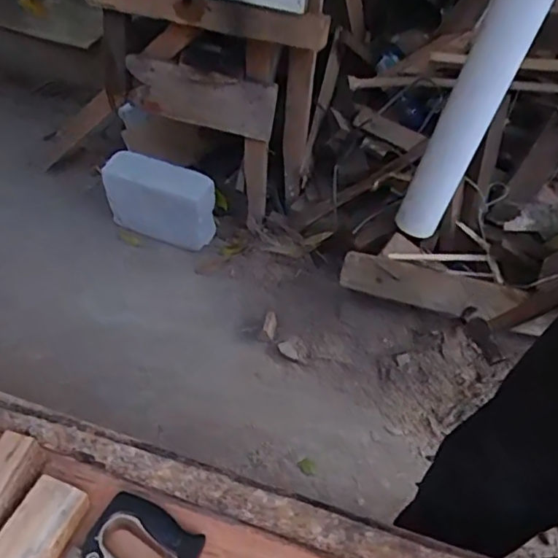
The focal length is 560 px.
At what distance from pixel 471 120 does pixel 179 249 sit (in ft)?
2.517

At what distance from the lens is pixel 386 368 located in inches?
48.43

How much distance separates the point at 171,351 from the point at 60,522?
744mm

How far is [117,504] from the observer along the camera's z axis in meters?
0.573

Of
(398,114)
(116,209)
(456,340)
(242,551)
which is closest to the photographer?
(242,551)

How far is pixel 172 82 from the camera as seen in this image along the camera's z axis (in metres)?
1.227

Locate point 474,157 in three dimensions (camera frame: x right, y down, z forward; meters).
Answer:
(0.378, -0.233, 1.157)

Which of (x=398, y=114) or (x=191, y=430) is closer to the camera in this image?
(x=191, y=430)

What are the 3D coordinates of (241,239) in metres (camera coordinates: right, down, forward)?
(-0.101, -0.101, 1.481)

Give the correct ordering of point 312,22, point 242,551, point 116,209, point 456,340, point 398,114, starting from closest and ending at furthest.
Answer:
point 242,551 < point 312,22 < point 456,340 < point 398,114 < point 116,209

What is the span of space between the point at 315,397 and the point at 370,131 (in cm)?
60.7

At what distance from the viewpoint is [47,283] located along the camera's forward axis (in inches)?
58.96

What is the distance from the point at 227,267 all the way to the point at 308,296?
0.800 feet

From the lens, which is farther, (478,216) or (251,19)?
(478,216)

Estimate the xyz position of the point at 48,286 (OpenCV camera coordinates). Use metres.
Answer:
(-0.636, 0.020, 1.497)

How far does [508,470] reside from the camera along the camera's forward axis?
69.1cm

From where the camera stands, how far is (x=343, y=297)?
4.252 ft

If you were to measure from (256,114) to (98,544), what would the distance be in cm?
98.0

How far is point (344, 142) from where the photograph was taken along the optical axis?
134.3cm

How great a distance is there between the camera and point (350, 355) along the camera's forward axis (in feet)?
4.139

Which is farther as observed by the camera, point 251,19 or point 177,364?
point 177,364

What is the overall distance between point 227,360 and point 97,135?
0.766 m

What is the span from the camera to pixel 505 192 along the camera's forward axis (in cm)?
121.6
